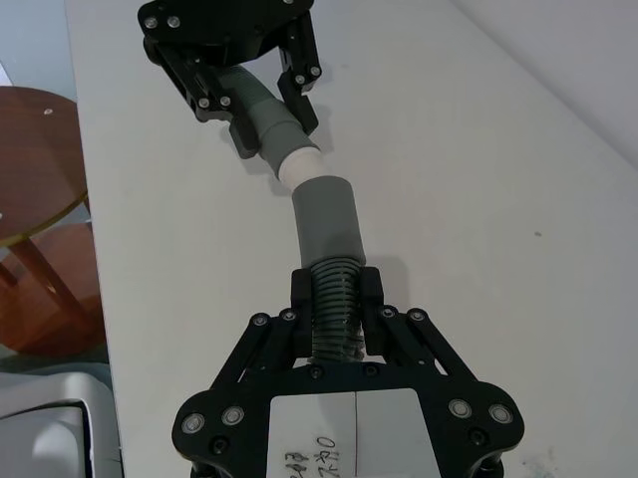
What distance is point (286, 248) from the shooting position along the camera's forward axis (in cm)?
30.6

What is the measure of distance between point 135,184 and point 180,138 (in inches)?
2.49

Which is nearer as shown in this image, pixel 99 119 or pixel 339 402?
pixel 339 402

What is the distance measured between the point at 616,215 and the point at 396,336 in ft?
0.873

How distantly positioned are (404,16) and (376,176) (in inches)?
10.69

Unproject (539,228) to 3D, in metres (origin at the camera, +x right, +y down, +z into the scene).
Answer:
(0.175, -0.008, 0.306)

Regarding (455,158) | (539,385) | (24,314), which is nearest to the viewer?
(539,385)

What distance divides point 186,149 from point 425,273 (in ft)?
0.770

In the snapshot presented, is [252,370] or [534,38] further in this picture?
[534,38]

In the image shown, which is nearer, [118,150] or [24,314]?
[118,150]

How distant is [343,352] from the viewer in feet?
0.518

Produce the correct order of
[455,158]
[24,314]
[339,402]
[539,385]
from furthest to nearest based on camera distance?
[24,314], [455,158], [539,385], [339,402]

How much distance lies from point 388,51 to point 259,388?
0.437 metres

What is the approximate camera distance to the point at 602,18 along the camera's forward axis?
1.227 feet

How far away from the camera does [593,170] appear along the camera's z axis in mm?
331

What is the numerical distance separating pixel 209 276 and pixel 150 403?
3.63 inches

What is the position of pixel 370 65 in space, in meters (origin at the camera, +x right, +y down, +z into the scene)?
(0.060, -0.196, 0.439)

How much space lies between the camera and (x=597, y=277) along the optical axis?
280 millimetres

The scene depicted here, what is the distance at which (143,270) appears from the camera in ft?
0.947

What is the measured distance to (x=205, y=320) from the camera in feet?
0.888

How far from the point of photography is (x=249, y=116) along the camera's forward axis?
0.707 ft

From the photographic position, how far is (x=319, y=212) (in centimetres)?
17.9

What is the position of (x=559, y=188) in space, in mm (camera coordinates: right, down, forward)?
(203, -42, 325)
